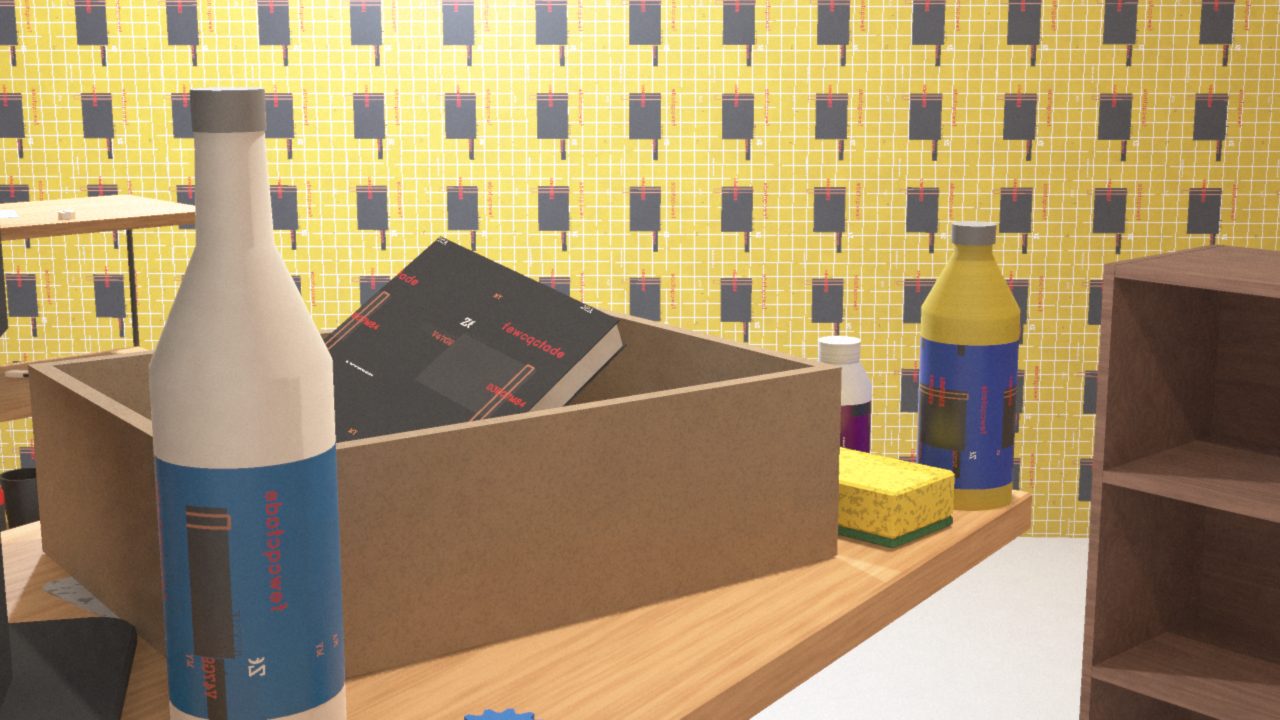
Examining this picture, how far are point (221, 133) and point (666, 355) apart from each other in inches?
20.07

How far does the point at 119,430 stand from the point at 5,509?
1583 mm

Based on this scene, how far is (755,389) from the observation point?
3.172ft

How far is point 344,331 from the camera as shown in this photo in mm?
1050

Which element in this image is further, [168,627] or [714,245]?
[714,245]

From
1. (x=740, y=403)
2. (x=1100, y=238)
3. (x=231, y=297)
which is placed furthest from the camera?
(x=1100, y=238)

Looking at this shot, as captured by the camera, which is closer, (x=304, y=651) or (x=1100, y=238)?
(x=304, y=651)

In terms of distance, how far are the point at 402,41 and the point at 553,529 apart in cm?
303.5

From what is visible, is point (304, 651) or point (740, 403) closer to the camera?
point (304, 651)

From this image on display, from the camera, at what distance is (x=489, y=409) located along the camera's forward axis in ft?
3.210

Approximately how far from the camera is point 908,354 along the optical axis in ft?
12.684

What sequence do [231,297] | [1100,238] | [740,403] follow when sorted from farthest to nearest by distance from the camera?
[1100,238], [740,403], [231,297]

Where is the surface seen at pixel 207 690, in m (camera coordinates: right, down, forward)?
(-0.181, 0.139, 0.692)

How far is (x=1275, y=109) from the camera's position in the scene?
3.713 m

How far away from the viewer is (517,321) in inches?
40.39

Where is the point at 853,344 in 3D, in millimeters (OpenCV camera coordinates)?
(151, -11, 1163)

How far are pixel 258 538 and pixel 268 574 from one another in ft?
0.053

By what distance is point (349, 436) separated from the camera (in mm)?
986

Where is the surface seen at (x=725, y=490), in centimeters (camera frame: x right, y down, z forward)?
(5.0, 7.6, 96.6)

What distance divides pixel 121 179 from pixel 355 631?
327.0cm

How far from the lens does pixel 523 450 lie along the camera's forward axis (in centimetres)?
87.8

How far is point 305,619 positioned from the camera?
69.6 cm

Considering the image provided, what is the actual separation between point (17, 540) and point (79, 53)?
3012 millimetres
